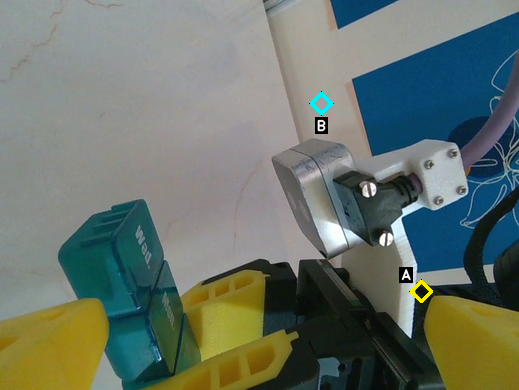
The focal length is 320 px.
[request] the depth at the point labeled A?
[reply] 15.5 cm
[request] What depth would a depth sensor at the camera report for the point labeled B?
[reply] 69.5 cm
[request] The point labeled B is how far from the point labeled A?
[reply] 59.5 cm
